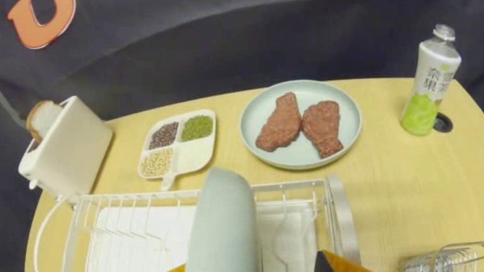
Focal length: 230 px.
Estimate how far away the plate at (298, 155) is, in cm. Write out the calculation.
Physical size ≈ 20.9 cm
Opposite edges: (240, 124), (361, 124)
Size in pixels = 361 - 240 = 121 px
Distance = focal length × physical size / size in pixels = 230 × 20.9 / 121 = 39.7 cm
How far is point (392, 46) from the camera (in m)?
0.46
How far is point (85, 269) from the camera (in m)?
0.27
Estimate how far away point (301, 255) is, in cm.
26.0
